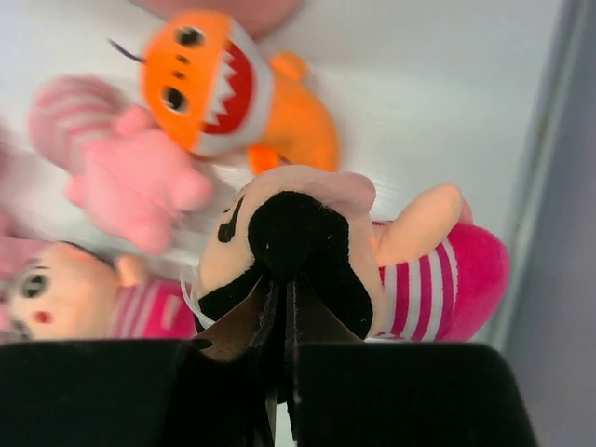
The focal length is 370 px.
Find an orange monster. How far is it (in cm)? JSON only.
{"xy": [211, 92], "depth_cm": 29.4}
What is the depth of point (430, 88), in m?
0.384
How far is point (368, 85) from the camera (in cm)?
38.6
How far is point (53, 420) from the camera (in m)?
0.030
